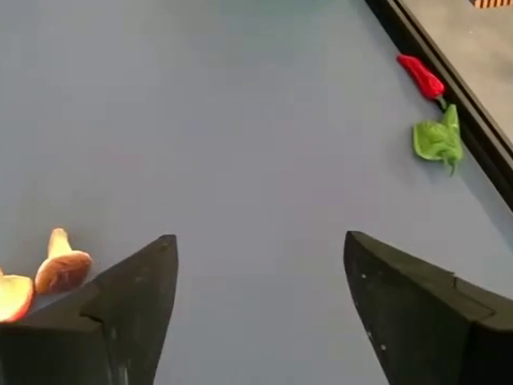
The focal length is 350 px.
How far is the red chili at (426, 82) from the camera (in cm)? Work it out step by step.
True size ~ 5.6 cm
Edges: (399, 56), (443, 99)
Size in the image = sqrt((443 - 399)**2 + (99 - 56)**2) = 62 px
Distance from the camera = focal length * true size / size in the image = 350 * 5.6 / 62 = 31.6 cm
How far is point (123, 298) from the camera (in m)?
0.065
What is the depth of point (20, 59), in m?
0.243
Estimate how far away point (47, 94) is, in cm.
23.4
